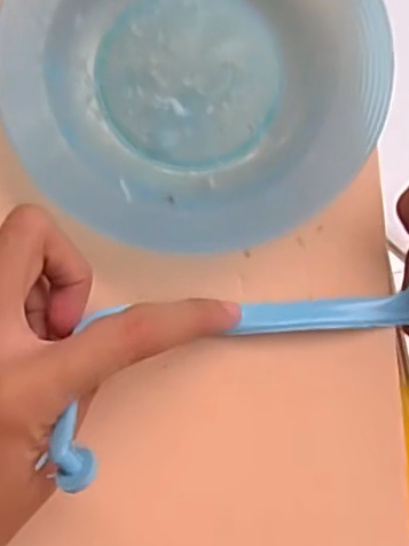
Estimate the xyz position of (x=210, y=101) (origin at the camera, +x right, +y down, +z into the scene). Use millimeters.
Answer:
(2, -62, 249)

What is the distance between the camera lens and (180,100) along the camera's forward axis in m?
0.245

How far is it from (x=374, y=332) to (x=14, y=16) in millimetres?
164

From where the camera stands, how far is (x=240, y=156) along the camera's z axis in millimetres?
248

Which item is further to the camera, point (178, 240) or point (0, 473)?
point (178, 240)

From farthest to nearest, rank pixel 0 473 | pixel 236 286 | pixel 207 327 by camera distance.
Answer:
pixel 236 286 > pixel 207 327 > pixel 0 473

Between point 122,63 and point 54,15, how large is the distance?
0.095 feet

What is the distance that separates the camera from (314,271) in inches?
9.93

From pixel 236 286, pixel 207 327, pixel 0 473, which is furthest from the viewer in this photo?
pixel 236 286

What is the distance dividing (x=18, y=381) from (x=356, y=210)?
0.133 m

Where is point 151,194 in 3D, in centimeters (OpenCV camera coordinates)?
(-1.8, -2.7, 23.5)

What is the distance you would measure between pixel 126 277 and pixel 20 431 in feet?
0.220

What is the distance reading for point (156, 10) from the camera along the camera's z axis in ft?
0.804

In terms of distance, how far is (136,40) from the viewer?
0.806 feet

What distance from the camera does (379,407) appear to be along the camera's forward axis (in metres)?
0.248

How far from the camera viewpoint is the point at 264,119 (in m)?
0.249

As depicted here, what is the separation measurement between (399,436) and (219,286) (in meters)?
0.080

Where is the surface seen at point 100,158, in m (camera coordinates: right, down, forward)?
(-0.036, -0.040, 0.236)

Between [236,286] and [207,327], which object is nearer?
[207,327]

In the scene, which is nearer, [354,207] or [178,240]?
[178,240]

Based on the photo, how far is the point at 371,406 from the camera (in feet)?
0.817

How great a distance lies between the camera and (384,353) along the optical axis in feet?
0.813

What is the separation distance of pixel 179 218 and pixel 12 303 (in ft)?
0.206
